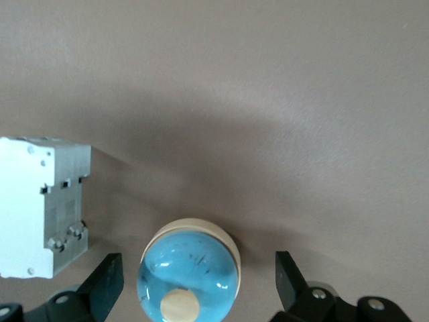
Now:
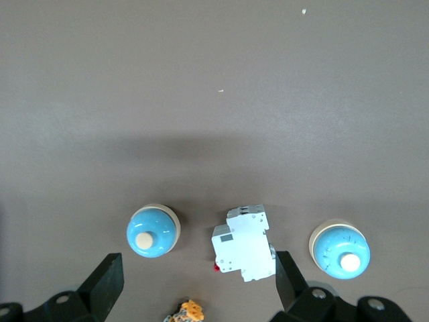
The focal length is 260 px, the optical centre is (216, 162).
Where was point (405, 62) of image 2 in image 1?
out of view
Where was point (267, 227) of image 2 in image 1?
[50, 182]
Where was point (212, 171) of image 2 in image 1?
[19, 51]
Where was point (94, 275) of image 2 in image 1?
on the gripper
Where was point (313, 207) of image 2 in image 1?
[175, 184]
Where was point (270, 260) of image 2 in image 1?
[40, 248]
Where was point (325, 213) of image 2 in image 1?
[193, 202]
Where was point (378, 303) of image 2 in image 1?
on the gripper
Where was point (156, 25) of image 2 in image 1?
out of view
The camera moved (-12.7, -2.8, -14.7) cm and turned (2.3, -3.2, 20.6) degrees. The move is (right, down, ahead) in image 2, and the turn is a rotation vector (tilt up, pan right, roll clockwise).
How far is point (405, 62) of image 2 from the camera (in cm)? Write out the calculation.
Same point in image 1: out of view, so can't triangulate
Estimated depth ≈ 28.6 cm
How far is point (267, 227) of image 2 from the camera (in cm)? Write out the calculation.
Same point in image 1: (50, 182)
Lens distortion: small
Corrected for the turn = (50, 182) rotated by (-2.3, 3.2, -20.6) degrees = (87, 245)
Shift in x = 87 - 267 = -180 px
Pixels from centre = 87 - 216 = -129 px
Depth = (focal length · move right - pixels from centre · move ahead) / shift = (260 · (-12.7) - (-129) · (-14.7)) / (-180) = (-3302 - 1896.3) / (-180) = -5198.3 / (-180) = 28.9 cm
